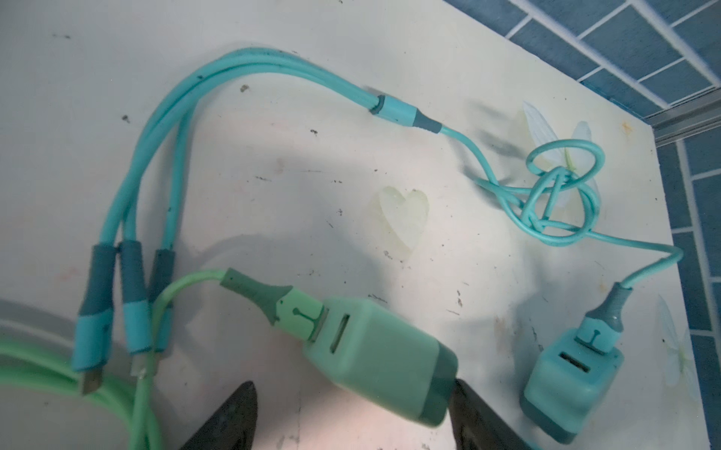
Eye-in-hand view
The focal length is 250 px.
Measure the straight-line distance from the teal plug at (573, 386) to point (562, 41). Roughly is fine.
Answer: approx. 30 centimetres
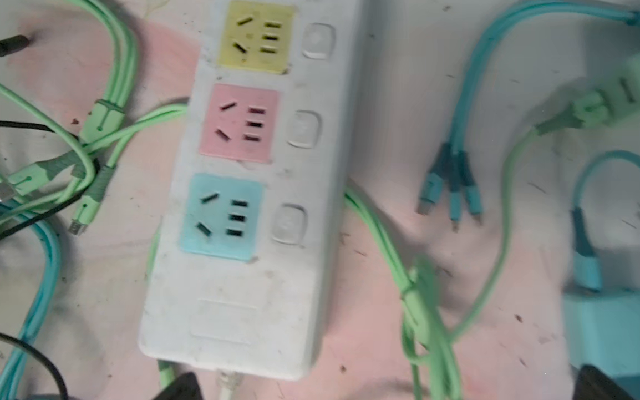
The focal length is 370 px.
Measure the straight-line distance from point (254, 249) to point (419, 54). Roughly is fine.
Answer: approx. 14 centimetres
